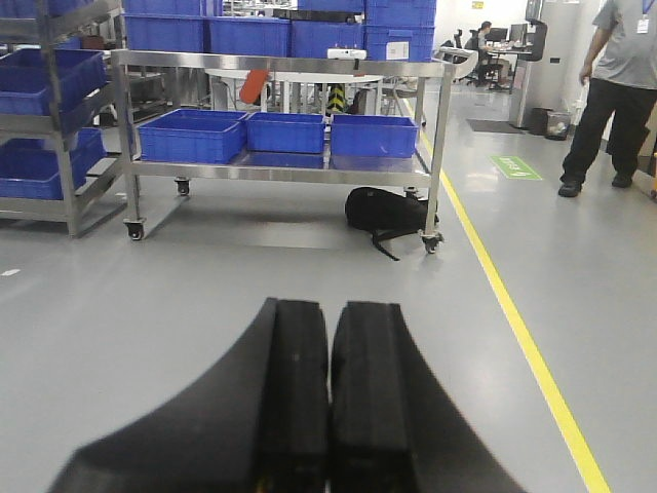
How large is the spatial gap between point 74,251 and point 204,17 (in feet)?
3.870

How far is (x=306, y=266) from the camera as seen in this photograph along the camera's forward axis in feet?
7.350

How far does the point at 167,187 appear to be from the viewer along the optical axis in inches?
125.12

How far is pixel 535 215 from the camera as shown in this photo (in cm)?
298.8

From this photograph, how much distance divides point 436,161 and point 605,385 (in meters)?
1.103

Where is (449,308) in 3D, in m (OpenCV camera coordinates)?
(0.498, 0.323, 1.947)

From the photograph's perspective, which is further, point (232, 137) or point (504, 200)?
point (504, 200)

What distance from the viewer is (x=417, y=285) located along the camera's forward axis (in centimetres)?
211.7

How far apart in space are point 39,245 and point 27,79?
0.817 metres

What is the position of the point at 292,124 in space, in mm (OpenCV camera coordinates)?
(-133, -505, 2603)

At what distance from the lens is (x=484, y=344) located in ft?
5.680

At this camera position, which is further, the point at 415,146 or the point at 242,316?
the point at 415,146

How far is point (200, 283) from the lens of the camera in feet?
6.785

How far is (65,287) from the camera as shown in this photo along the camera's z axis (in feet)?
6.640

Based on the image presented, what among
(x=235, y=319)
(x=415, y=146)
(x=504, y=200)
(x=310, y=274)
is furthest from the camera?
(x=504, y=200)

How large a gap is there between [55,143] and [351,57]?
53.54 inches

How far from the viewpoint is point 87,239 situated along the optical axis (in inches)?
95.94
